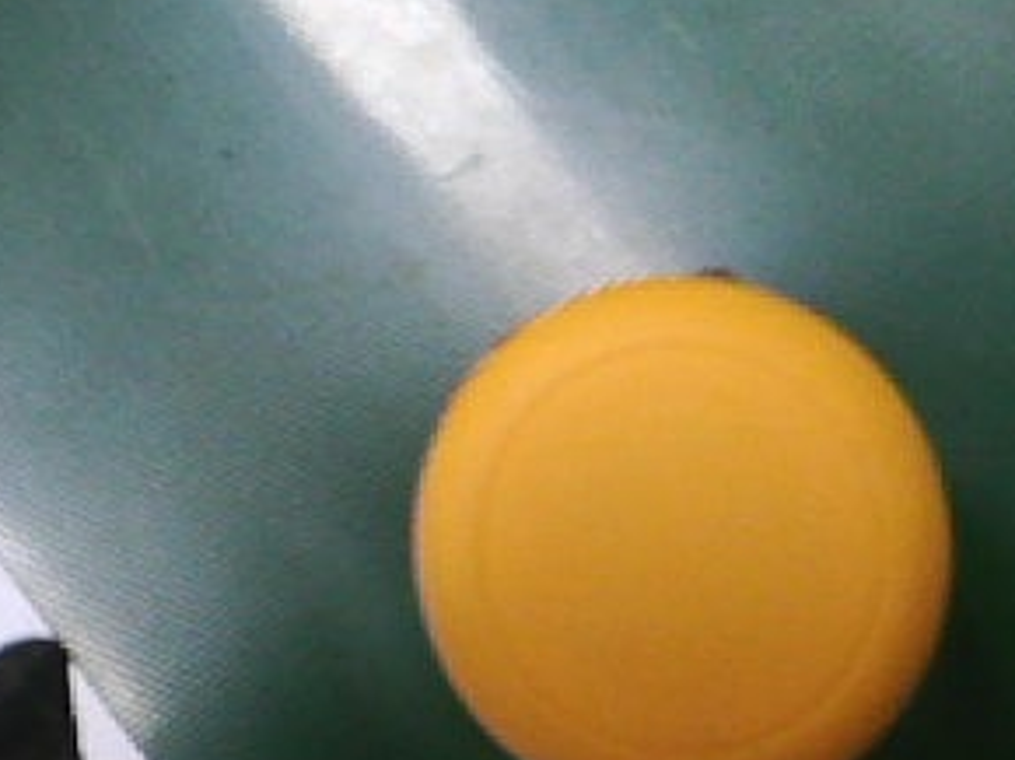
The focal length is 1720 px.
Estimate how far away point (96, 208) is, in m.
0.204
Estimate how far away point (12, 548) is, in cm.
20.1
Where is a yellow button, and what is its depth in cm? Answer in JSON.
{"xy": [680, 523], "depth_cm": 13.0}
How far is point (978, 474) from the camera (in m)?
0.194
